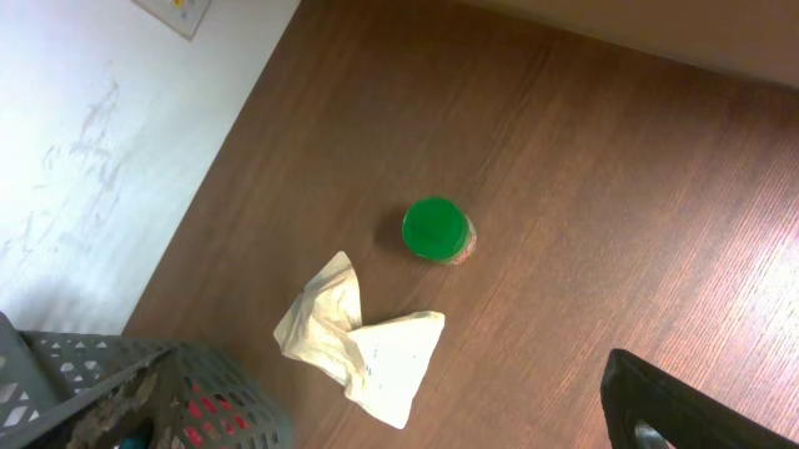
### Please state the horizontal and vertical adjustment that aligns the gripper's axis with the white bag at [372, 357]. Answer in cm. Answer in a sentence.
The sideways and vertical offset from the gripper's axis to the white bag at [372, 357] is 2.8 cm to the left and 25.4 cm down.

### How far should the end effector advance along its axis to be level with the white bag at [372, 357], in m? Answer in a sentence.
Along the gripper's pointing direction, the white bag at [372, 357] lies ahead of the fingertips by 0.279 m.

